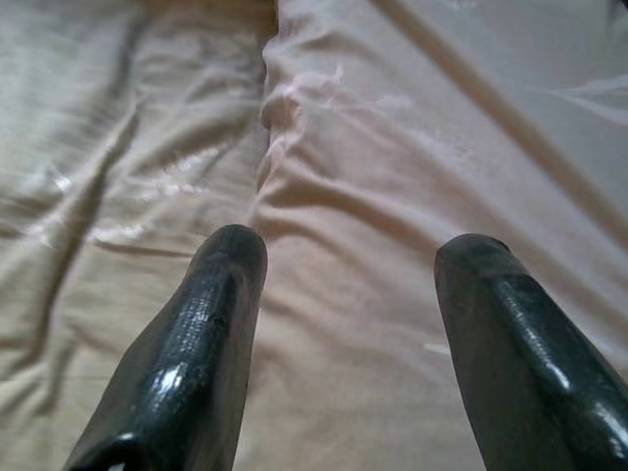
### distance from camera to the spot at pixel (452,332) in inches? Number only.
3.8

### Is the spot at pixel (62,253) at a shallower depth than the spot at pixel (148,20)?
Yes

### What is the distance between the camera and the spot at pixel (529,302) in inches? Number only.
2.7

